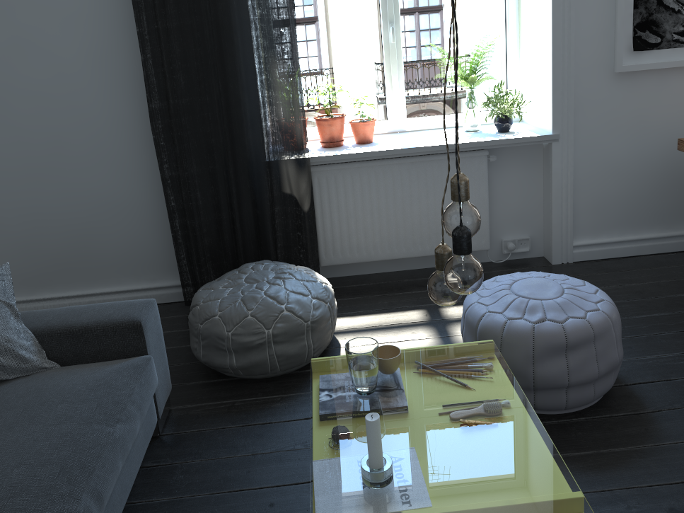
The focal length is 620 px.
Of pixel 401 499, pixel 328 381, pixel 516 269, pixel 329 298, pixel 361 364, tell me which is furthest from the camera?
pixel 328 381

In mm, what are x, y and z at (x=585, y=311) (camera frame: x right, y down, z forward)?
(889, 199, 2307)

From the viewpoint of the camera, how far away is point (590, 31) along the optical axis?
10.5 ft

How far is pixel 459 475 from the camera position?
1022 centimetres

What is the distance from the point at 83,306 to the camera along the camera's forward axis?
2419 millimetres

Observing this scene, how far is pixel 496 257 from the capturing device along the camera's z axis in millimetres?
3753

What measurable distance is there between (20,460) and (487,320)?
1556 millimetres

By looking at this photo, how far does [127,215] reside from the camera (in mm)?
3437

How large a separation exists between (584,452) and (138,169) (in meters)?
2.52

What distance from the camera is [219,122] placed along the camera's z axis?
314 centimetres

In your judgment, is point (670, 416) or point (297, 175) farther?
point (297, 175)

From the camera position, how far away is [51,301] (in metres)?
3.58

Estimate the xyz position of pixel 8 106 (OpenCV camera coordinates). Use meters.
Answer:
(-1.74, -0.78, 3.20)

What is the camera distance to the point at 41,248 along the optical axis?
11.4 feet

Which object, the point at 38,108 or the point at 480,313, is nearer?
the point at 480,313

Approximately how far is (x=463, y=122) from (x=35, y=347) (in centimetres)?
253

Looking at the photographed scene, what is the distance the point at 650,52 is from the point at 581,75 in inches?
15.4

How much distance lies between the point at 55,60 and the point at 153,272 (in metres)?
1.25

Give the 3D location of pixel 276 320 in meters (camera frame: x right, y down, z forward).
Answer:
(-0.27, 0.26, 2.64)

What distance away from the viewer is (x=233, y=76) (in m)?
3.08

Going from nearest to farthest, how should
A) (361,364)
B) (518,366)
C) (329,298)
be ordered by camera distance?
(361,364) < (518,366) < (329,298)

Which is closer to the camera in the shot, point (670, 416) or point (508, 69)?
point (670, 416)

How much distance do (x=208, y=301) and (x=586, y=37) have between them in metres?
2.37
